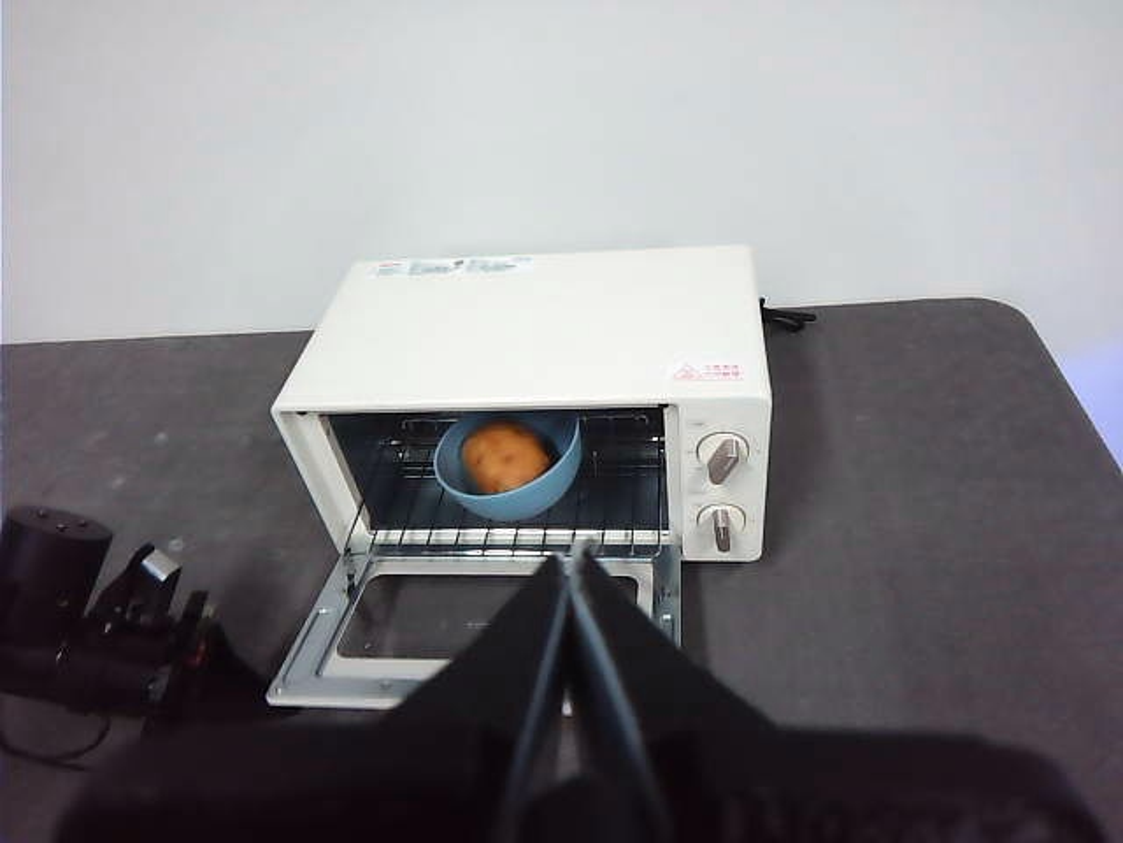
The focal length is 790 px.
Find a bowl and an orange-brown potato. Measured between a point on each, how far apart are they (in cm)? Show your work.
Bowl: at (511, 511), depth ≈ 62.4 cm
Orange-brown potato: at (507, 453), depth ≈ 60.2 cm
Difference in the image plane ≈ 4.7 cm
Depth difference = 62.4 - 60.2 = 2.2 cm
Straight-line distance = sqrt(difference in the image plane^2 + depth difference^2) = sqrt(4.7^2 + 2.2^2) = 5.2 cm
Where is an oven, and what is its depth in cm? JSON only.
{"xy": [543, 317], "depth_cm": 62.2}
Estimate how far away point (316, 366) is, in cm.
60.0
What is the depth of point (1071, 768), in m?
0.526
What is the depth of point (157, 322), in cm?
101.8
